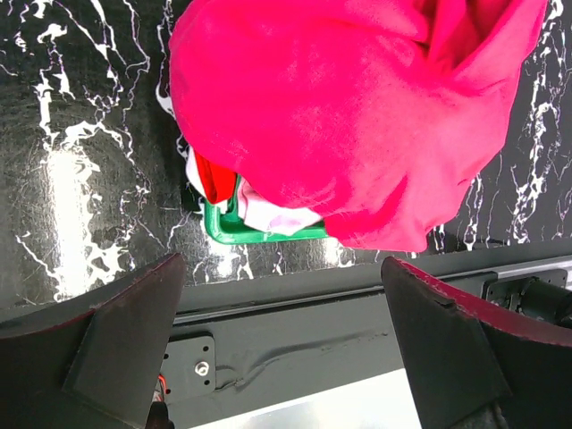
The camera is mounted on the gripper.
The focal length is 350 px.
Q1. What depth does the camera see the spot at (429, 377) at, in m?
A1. 0.102

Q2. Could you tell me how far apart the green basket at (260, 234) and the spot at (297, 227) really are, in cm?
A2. 3.3

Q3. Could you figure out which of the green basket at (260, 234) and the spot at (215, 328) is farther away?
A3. spot at (215, 328)

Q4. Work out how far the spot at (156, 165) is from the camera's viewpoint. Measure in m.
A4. 0.322

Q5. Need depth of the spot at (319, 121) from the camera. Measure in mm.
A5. 229

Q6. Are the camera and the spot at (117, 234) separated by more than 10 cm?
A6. Yes

